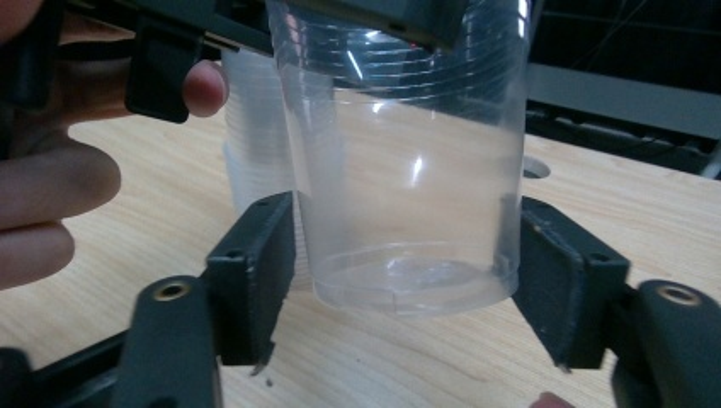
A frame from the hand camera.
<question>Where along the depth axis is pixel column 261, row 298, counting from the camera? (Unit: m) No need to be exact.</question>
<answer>0.07</answer>
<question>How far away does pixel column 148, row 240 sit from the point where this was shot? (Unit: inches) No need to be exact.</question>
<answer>11</answer>
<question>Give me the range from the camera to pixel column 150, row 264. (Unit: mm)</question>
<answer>260</answer>
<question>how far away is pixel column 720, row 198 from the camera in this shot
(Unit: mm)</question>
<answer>359</answer>
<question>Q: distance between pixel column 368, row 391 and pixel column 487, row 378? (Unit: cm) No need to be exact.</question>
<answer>7</answer>
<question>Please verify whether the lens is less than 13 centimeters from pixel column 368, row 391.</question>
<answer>No.</answer>
